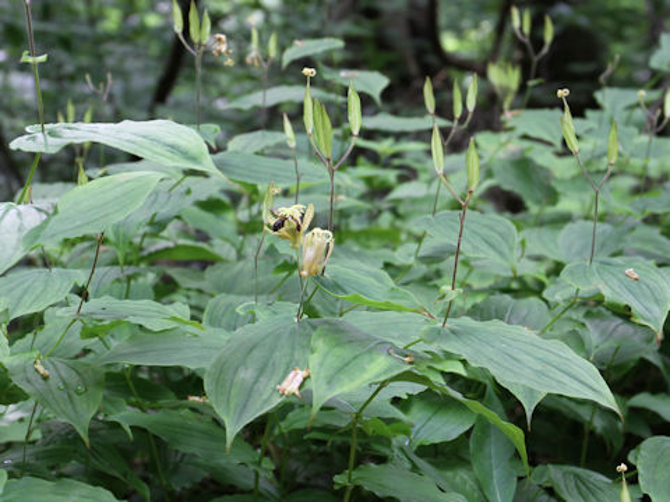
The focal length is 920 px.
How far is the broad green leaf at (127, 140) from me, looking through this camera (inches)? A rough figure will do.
20 inches

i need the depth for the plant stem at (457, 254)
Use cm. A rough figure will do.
55 centimeters

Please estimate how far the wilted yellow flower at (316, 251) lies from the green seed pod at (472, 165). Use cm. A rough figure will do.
11 centimeters

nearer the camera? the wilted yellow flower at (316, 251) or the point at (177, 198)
the wilted yellow flower at (316, 251)

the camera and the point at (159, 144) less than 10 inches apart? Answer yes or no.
no

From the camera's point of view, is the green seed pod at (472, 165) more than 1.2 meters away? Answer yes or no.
no

